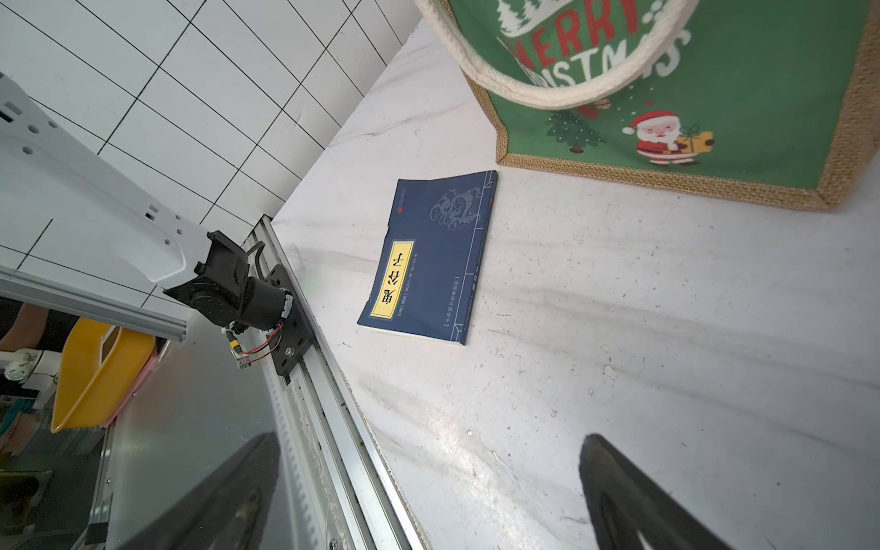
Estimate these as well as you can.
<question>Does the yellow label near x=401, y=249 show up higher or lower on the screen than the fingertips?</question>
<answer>Higher</answer>
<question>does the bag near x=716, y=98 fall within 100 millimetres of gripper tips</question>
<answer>No</answer>
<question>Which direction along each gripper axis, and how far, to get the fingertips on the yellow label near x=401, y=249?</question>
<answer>Left by 34 millimetres / down by 52 millimetres / forward by 281 millimetres</answer>
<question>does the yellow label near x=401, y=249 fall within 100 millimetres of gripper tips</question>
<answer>No</answer>
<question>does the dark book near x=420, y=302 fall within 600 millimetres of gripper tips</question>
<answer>Yes</answer>
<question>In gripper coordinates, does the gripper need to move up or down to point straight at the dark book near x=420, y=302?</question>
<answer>Down</answer>
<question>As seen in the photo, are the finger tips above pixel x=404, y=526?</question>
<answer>Yes</answer>
